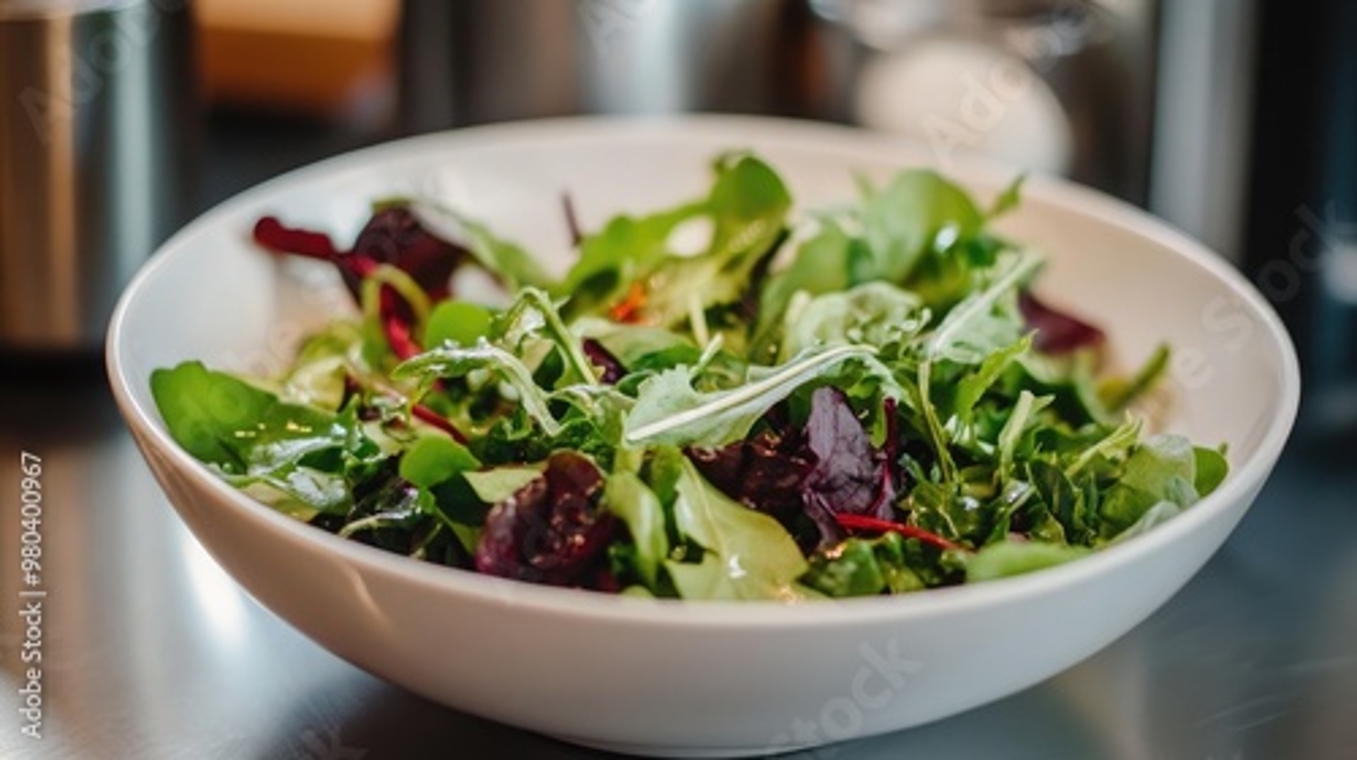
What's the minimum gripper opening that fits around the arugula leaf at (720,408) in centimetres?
Roughly 1.7 centimeters.

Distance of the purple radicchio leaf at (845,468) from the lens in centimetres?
Roughly 69.2 centimeters.

